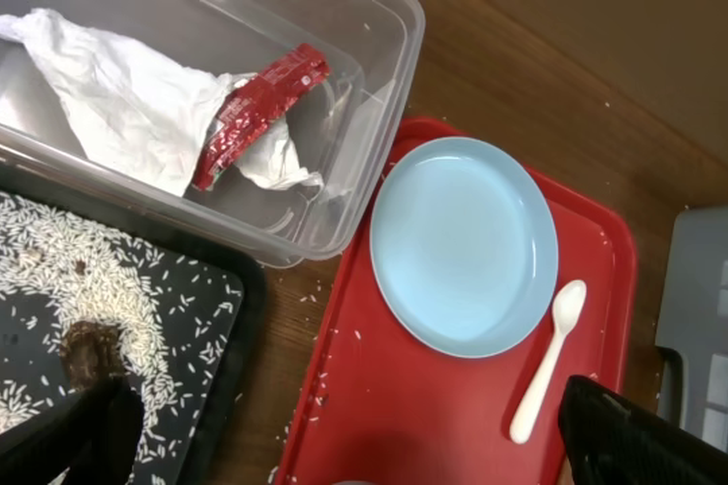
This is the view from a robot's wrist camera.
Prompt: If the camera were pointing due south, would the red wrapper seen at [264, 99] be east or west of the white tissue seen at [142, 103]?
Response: west

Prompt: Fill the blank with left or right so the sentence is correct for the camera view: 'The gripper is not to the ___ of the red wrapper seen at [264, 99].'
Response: left

